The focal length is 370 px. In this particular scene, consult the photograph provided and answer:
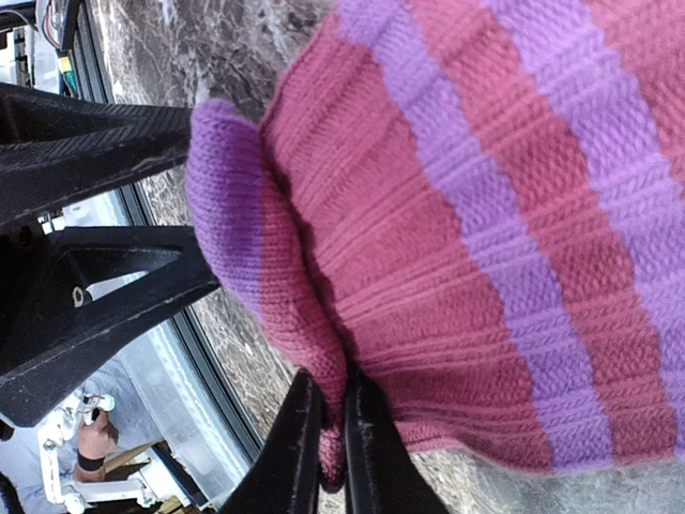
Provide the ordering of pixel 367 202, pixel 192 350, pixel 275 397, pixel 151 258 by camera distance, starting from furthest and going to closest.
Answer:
pixel 192 350 → pixel 275 397 → pixel 151 258 → pixel 367 202

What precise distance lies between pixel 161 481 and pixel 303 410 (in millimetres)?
992

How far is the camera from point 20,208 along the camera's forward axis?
44mm

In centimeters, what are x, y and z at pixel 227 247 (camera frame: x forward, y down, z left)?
(6.8, -0.2, 2.0)

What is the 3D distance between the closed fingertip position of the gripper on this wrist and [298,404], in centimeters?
1.9

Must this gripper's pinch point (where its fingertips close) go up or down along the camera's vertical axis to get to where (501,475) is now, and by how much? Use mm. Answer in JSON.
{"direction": "down", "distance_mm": 22}

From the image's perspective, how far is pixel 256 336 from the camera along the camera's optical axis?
0.419 ft

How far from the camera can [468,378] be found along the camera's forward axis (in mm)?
61

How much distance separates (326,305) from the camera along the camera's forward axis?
81 millimetres

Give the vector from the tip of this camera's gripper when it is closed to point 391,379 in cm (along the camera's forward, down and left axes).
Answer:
(-0.5, -0.4, -1.2)

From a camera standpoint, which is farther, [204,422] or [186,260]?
[204,422]

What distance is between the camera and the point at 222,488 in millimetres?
345

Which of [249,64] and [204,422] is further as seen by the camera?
[204,422]

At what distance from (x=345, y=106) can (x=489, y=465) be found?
0.085m

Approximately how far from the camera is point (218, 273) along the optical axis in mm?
70

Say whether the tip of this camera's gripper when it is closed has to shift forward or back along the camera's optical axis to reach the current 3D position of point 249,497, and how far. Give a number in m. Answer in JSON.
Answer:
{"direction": "back", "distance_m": 0.039}

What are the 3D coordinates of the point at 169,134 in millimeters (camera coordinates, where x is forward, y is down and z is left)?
(61, -23, 30)

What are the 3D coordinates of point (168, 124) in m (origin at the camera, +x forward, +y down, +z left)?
(0.062, -0.025, 0.031)

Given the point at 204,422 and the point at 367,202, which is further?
the point at 204,422

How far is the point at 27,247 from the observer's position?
9.1cm

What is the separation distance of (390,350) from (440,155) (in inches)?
1.57

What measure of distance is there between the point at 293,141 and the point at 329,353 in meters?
0.046

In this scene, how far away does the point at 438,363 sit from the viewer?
6.5 cm

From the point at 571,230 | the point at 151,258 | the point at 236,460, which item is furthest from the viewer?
the point at 236,460

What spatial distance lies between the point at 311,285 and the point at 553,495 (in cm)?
7.5

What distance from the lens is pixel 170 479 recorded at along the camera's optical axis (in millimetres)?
766

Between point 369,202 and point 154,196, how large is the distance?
12.6cm
